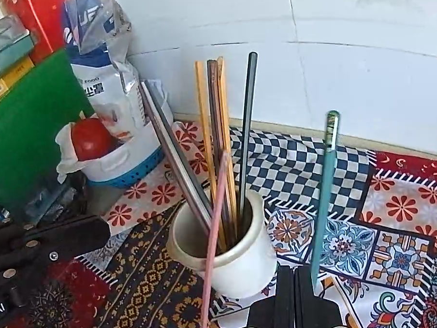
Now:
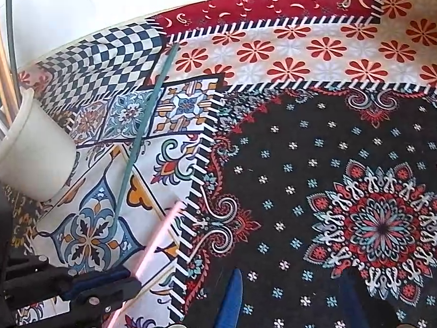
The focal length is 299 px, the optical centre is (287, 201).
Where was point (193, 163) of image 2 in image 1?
[407, 321]
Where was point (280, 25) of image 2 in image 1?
out of view
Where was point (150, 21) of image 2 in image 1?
[370, 152]
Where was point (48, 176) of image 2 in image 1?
[251, 283]
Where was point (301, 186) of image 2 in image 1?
out of view
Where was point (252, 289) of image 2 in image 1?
out of view
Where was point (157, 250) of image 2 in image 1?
out of view
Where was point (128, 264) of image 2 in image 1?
out of view
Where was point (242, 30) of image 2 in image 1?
out of view
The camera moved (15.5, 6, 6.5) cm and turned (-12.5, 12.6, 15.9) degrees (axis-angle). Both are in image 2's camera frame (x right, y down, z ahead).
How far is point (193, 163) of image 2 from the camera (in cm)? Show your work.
Match in image 1: (407, 321)
Lens distortion: too large to triangulate
Depth by eye ≈ 23.6 cm
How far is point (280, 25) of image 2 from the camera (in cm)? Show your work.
Match in image 1: out of view, so can't triangulate
Depth by eye ≈ 29.3 cm
